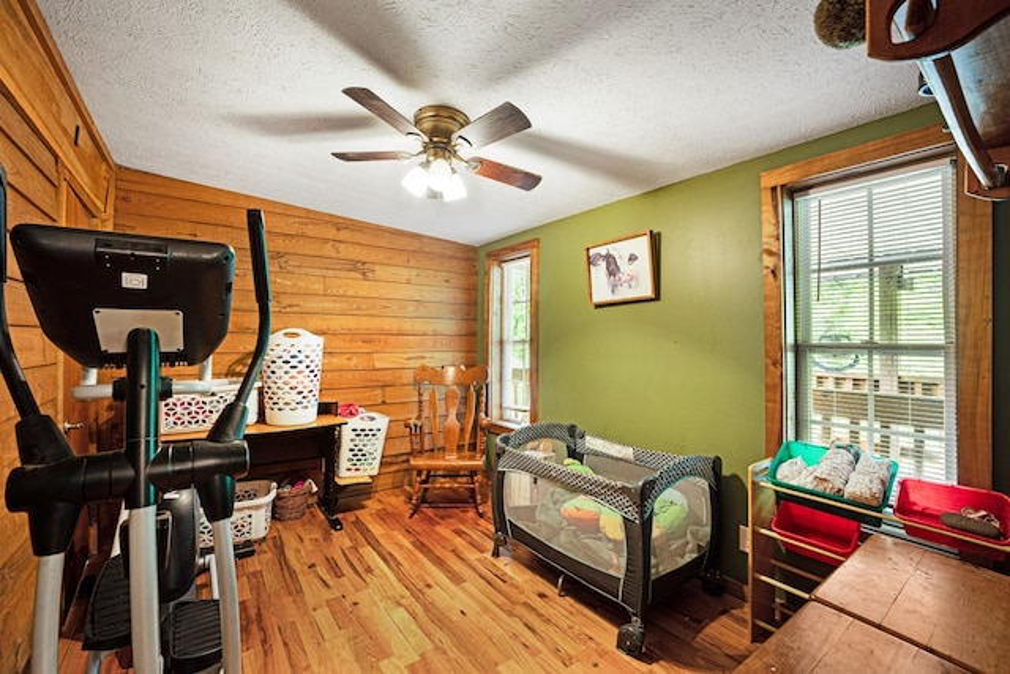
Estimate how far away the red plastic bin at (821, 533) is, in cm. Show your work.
Edge pixels: (772, 519), (857, 547)
Physical span: about 38.7 cm
Apparent span = sqrt((857 - 772)^2 + (547 - 519)^2) = 89 px
Focal length: about 420 px
Distance from the camera = focal length * physical span / apparent span = 420 * 38.7 / 89 = 182.6 cm
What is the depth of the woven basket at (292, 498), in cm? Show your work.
Edge pixels: (297, 482), (297, 519)
Physical span: about 25.3 cm
Apparent span = 519 - 482 = 37 px
Distance from the camera = focal length * physical span / apparent span = 420 * 25.3 / 37 = 287.2 cm
